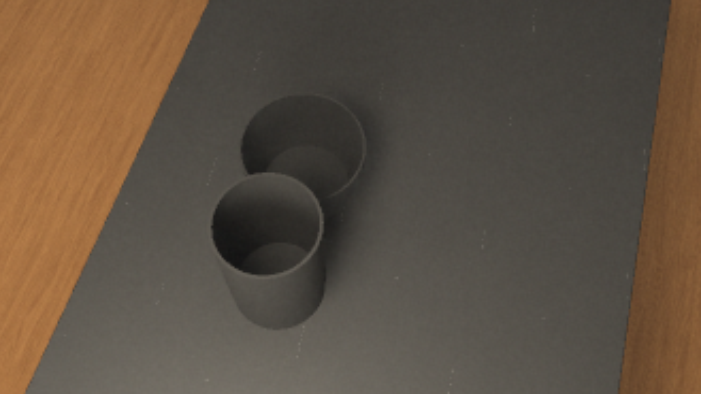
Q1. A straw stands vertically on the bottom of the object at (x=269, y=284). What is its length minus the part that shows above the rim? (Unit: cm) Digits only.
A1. 19.4

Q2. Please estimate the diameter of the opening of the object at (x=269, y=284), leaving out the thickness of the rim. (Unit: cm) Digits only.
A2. 11.7

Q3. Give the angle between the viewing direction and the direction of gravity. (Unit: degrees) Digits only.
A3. 25

